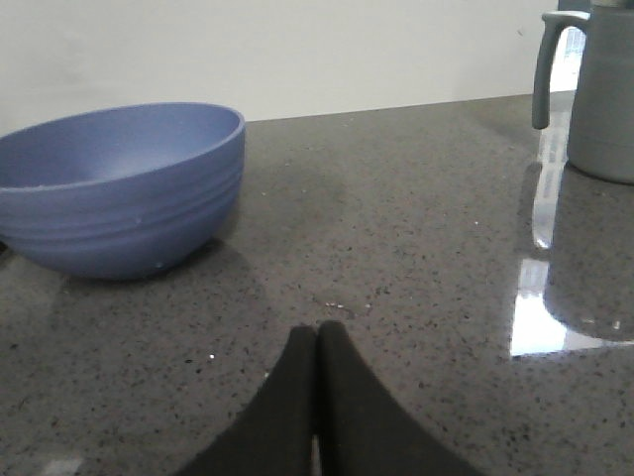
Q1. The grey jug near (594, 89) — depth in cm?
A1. 33.1 cm

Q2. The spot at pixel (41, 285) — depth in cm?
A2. 27.6 cm

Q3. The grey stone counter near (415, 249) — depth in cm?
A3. 28.0 cm

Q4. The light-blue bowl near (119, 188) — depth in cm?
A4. 20.6 cm

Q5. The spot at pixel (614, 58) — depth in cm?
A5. 30.9 cm

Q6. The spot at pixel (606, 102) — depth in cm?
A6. 32.6 cm

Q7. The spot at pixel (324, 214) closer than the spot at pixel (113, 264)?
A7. No

